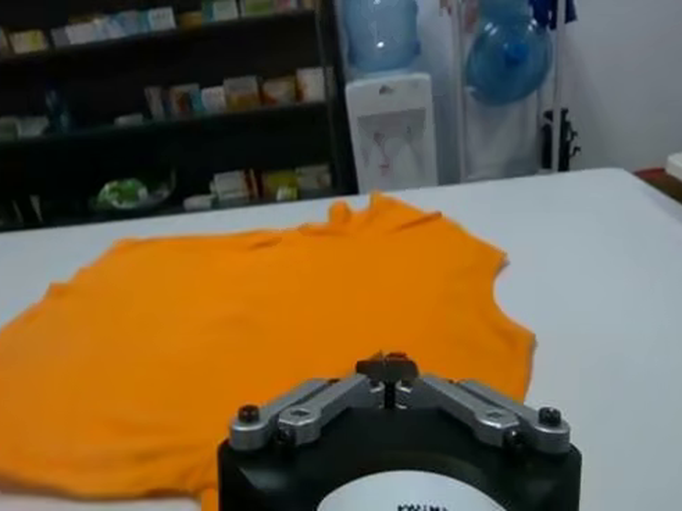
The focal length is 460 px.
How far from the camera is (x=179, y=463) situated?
0.309 metres

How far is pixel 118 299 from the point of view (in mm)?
571

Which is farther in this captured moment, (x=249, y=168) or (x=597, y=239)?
(x=249, y=168)

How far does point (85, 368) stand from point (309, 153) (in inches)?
65.92

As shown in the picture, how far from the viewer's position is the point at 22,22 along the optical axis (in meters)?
1.961

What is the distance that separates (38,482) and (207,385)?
0.125 metres

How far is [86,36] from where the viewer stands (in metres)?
1.850

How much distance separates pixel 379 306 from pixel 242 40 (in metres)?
1.759

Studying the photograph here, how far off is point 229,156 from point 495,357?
1897mm

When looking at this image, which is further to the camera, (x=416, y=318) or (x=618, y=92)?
(x=618, y=92)

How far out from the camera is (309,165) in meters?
2.032

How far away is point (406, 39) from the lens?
1.555 m

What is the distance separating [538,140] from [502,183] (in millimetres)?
1313

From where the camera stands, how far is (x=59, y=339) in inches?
19.65

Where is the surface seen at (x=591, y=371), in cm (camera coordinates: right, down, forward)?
(18.3, 8.5, 32.2)

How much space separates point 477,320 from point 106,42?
1.995 m

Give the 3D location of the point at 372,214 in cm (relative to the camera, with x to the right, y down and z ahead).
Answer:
(4.9, -6.3, 69.5)

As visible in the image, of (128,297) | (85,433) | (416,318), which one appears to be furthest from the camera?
(128,297)

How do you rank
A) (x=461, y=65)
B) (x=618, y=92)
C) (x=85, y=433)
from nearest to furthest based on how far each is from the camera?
1. (x=85, y=433)
2. (x=461, y=65)
3. (x=618, y=92)

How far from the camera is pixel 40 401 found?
0.399m

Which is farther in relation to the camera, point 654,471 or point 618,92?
point 618,92

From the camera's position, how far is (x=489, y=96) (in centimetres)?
147.0

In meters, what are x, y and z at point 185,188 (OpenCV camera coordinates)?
(-0.723, -0.314, 2.152)
